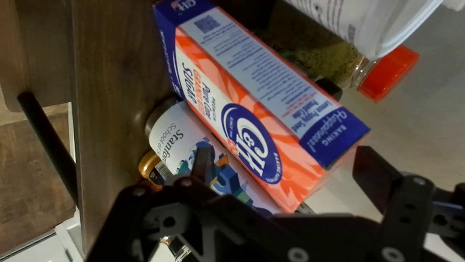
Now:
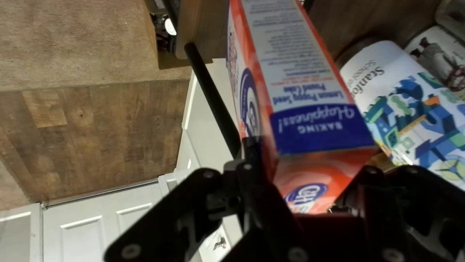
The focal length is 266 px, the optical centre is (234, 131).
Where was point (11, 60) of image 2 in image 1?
out of view
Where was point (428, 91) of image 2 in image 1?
[219, 151]
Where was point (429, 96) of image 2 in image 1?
[220, 156]
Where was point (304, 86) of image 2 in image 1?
moved
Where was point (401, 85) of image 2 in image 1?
[197, 148]
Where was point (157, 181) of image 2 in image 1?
[54, 233]
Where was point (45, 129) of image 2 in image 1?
out of view
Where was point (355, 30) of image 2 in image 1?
[152, 94]
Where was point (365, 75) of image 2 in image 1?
[169, 138]
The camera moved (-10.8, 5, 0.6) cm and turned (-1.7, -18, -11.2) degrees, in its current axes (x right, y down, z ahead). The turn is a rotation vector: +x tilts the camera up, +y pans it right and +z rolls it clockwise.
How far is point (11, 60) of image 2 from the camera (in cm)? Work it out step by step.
In image 1: out of view, so can't triangulate
Depth ~ 121.2 cm
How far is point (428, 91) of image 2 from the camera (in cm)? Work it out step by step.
In image 1: (219, 151)
Lens distortion: small
Without the rotation = (219, 151) rotated by (1.7, 18, 11.2) degrees = (301, 149)
Shift in x = 301 - 428 = -127 px
Pixels from centre = 301 - 234 = 67 px
Depth = (focal length * move right - pixels from centre * move ahead) / shift = (266 * (-10.8) - 67 * 0.6) / (-127) = (-2872.8 - 40.2) / (-127) = -2913 / (-127) = 22.9 cm
